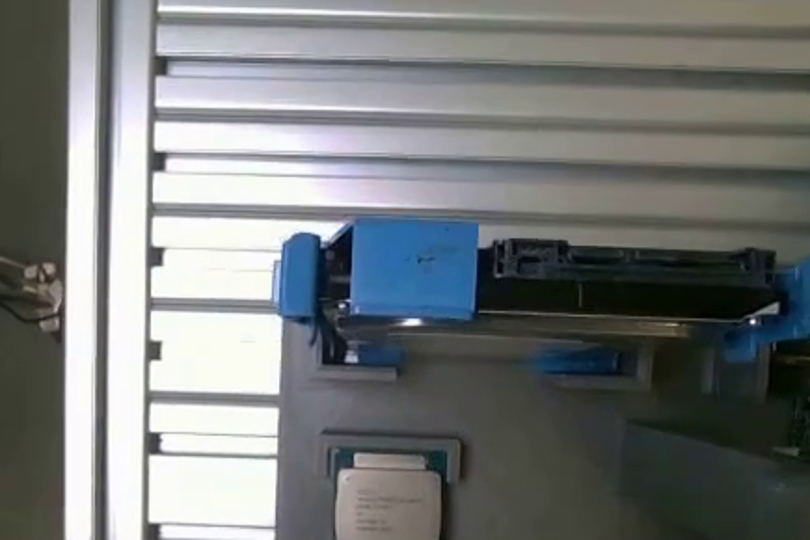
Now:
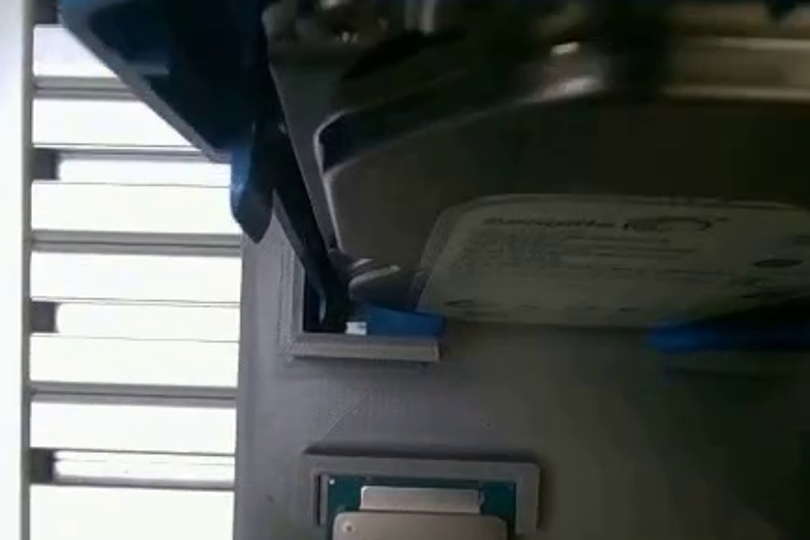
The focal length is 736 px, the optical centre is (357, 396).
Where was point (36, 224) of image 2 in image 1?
[154, 293]
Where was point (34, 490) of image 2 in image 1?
[151, 459]
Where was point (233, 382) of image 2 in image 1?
[277, 391]
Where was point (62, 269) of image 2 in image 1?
[169, 321]
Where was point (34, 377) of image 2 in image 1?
[152, 388]
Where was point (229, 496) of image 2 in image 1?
[274, 462]
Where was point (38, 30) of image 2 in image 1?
[155, 174]
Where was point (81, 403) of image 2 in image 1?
[181, 404]
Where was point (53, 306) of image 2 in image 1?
[159, 343]
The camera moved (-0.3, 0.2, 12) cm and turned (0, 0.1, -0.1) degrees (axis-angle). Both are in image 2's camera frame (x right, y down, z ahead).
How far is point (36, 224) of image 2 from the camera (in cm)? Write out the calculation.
Match in image 1: (154, 293)
Lens distortion: small
Without the rotation = (154, 293) rotated by (0, -0.1, 0.1) degrees = (153, 293)
Disparity in x = 153 - 36 = 117 px
Pixels from centre = 153 - 357 = -204 px
Depth = (focal length * move right - pixels from centre * move ahead) / disparity = (736 * (-0.3) - (-204) * 12) / 117 = (-220.8 - (-2448)) / 117 = 2227.2 / 117 = 19.0 cm
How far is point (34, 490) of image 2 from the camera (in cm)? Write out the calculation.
Match in image 1: (151, 459)
Lens distortion: small
Without the rotation = (151, 459) rotated by (0, -0.1, 0.1) degrees = (150, 459)
Disparity in x = 150 - 34 = 116 px
Pixels from centre = 150 - 357 = -207 px
Depth = (focal length * move right - pixels from centre * move ahead) / disparity = (736 * (-0.3) - (-207) * 12) / 116 = (-220.8 - (-2484)) / 116 = 2263.2 / 116 = 19.5 cm
